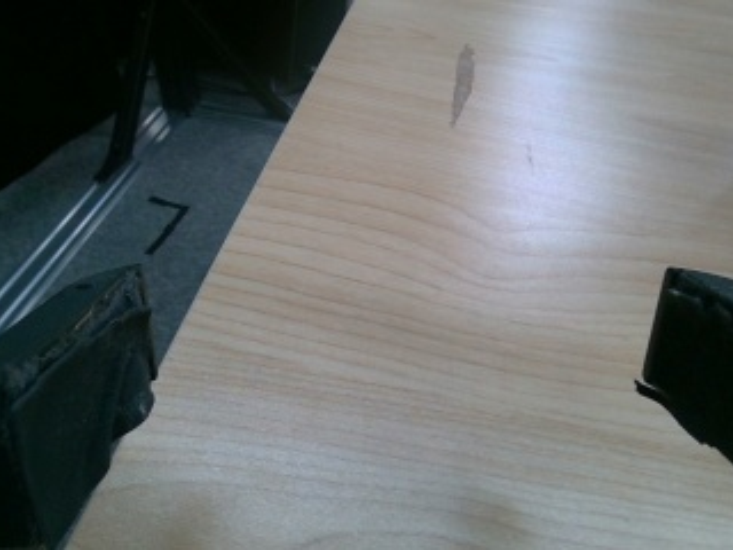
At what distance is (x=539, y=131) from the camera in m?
0.24

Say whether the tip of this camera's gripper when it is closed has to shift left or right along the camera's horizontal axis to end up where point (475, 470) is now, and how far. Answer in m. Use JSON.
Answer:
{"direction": "right", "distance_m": 0.021}

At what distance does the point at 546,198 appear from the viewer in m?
0.20

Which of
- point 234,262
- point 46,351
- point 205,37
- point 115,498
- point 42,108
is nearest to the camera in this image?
point 46,351

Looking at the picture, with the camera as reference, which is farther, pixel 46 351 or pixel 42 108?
pixel 42 108

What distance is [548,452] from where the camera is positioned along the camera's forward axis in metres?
0.13

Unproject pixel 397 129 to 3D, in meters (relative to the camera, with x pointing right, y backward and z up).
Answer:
(0.014, -0.227, 0.066)

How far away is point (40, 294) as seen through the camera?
99.1 centimetres

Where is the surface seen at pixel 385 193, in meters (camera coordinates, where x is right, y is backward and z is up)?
(0.007, -0.194, 0.032)

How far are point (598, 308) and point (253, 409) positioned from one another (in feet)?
0.38

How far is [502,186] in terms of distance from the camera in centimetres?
20.6

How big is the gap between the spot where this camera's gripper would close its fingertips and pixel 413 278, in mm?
55

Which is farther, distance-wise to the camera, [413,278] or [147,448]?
[413,278]

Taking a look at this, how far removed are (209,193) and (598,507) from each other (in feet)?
4.04

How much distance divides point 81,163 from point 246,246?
4.431 ft

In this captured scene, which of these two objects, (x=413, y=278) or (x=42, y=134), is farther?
(x=42, y=134)

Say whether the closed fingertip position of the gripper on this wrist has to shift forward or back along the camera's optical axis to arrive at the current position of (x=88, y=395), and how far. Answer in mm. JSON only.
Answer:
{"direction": "back", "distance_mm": 45}

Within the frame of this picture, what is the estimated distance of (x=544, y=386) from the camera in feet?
0.47

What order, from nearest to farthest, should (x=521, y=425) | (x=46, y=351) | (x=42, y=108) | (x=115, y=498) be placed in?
(x=46, y=351), (x=115, y=498), (x=521, y=425), (x=42, y=108)

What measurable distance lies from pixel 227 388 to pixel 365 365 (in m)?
0.04

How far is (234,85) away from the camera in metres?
1.43

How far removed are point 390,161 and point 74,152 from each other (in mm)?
1384

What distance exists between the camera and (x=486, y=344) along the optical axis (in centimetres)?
15.2

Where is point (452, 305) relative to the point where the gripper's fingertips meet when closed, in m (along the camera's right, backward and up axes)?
(0.022, -0.048, -0.008)

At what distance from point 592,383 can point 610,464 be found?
2.4cm

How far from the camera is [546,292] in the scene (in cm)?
16.9

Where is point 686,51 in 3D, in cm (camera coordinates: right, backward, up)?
(20.9, -33.2, 14.7)
